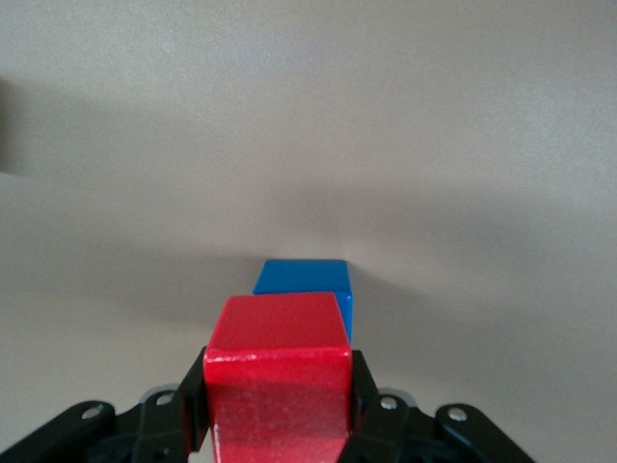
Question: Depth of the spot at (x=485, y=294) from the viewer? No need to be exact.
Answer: About 0.23m

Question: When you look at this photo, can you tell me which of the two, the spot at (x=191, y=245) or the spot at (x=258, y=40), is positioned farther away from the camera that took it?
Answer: The spot at (x=191, y=245)

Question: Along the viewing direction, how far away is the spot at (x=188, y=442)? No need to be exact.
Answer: About 0.12m

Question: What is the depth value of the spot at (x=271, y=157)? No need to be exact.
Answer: About 0.21m

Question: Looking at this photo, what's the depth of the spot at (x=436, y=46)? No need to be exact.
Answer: About 0.19m

